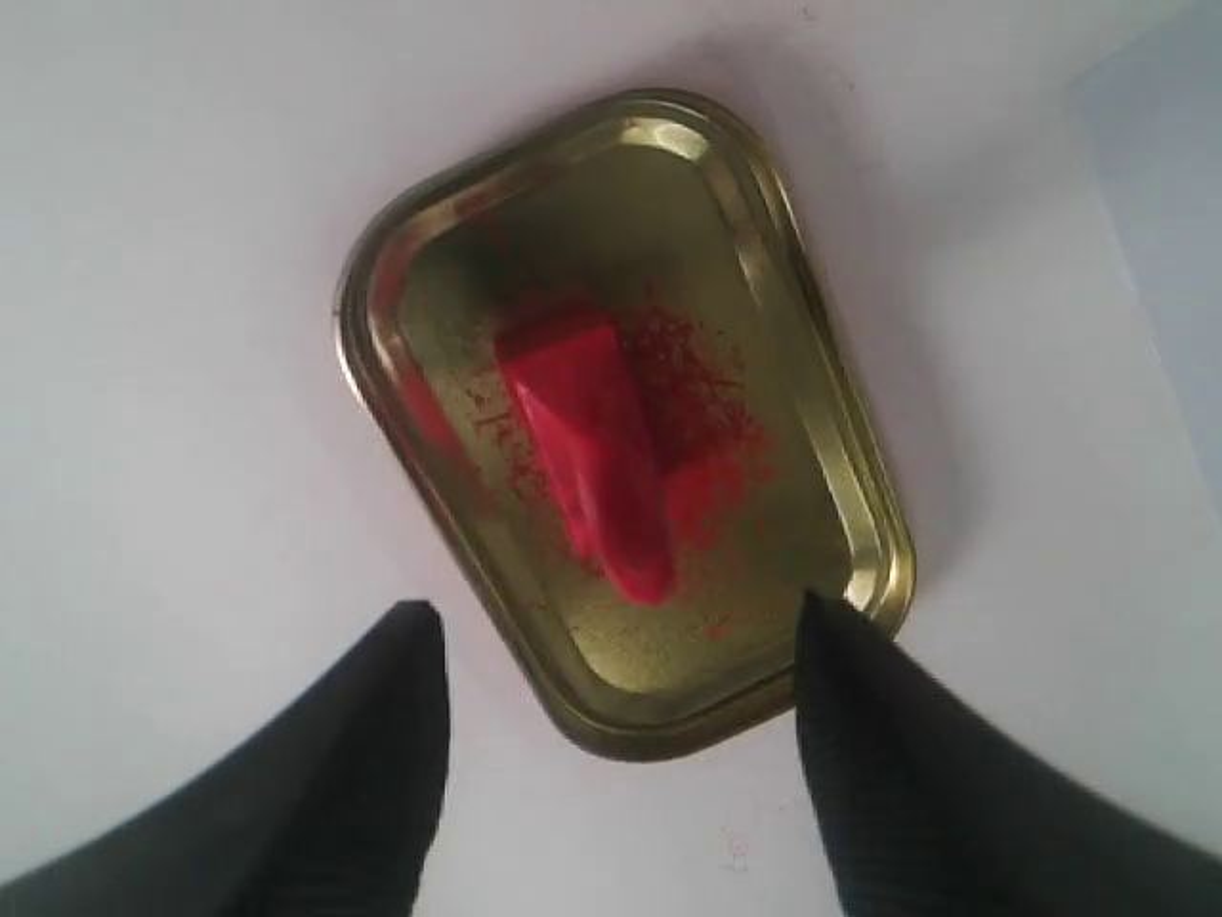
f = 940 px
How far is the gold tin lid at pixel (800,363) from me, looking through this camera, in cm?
roughly 18.6 cm
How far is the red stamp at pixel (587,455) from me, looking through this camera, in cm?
roughly 14.7 cm
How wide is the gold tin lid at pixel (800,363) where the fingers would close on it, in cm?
roughly 8.5 cm
